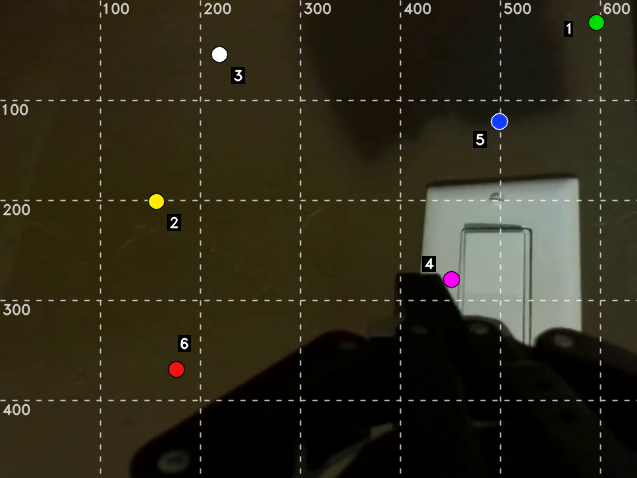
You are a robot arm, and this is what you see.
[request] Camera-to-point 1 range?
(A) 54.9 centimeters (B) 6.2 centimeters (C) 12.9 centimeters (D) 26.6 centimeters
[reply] D
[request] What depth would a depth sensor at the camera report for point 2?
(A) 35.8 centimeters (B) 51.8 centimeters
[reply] A
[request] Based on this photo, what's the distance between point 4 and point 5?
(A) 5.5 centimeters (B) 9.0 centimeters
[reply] B
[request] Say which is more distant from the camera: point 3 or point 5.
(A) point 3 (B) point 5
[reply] A
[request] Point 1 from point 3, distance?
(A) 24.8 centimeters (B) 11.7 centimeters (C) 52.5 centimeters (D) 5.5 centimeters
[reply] A
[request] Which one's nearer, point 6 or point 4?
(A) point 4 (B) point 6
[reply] A
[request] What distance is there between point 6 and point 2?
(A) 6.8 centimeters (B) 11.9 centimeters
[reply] B
